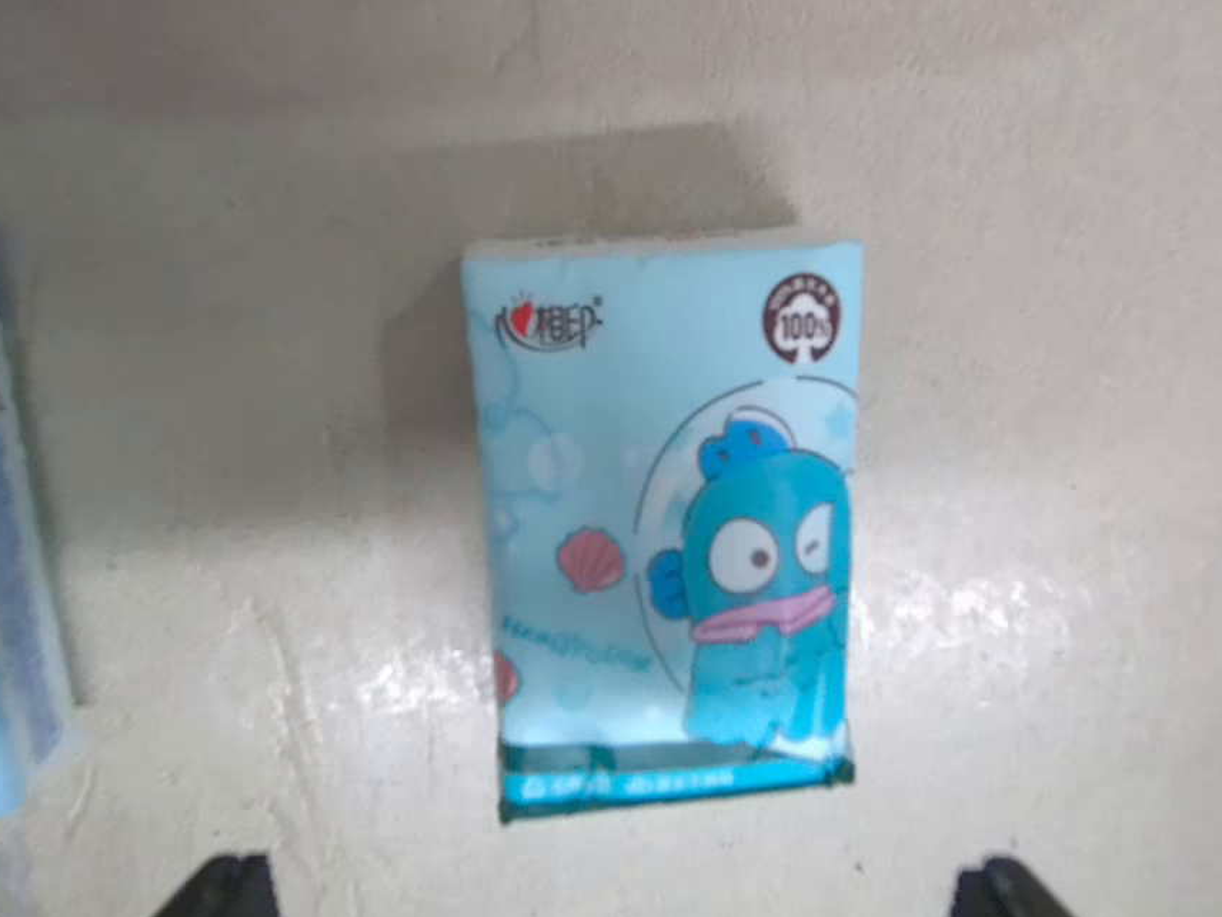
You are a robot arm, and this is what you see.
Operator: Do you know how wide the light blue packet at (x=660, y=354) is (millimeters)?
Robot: 46 mm
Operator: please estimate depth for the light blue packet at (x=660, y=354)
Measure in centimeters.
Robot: 11.8 cm
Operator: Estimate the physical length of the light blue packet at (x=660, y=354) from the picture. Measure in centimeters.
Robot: 6.9 cm
